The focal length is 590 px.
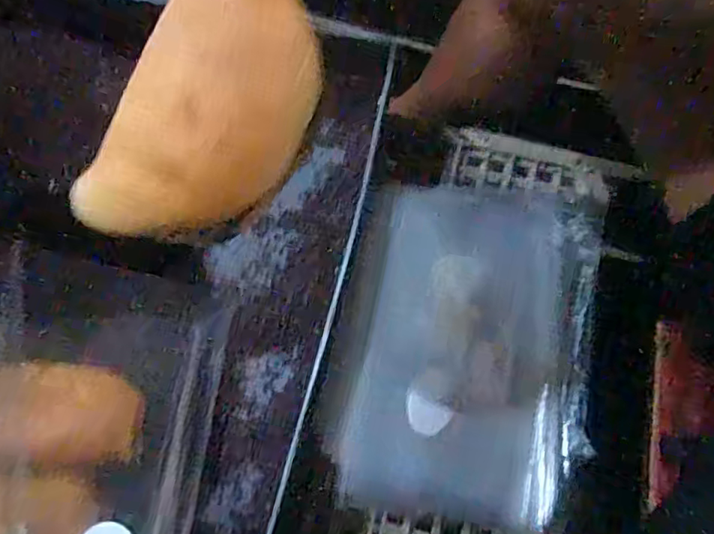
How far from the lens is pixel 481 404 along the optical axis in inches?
17.29

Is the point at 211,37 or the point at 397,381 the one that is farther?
the point at 397,381

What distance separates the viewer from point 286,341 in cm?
48.3

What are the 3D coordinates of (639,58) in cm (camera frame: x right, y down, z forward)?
(22.6, -16.8, 45.7)

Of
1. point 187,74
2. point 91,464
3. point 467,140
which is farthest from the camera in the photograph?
point 467,140

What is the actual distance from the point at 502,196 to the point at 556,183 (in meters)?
0.071

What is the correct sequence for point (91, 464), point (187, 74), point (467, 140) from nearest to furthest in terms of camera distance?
point (187, 74)
point (91, 464)
point (467, 140)

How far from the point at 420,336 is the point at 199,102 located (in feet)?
0.854

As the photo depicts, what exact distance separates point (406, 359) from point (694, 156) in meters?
0.259

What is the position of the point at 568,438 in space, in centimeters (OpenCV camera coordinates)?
(15.2, 12.3, 41.6)

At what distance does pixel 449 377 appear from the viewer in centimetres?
44.4

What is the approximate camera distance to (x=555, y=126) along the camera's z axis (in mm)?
515

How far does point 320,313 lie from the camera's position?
1.582ft

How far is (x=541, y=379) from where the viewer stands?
436 mm

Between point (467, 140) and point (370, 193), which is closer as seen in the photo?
point (370, 193)

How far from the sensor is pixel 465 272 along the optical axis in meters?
0.457

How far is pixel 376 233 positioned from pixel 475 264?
0.082 metres

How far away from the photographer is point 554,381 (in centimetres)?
43.4

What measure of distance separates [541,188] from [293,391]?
0.280 meters

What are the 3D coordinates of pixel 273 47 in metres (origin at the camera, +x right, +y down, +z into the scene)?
(-0.036, -0.096, 0.256)

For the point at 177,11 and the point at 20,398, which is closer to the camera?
the point at 177,11

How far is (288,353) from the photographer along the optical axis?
48.0 cm
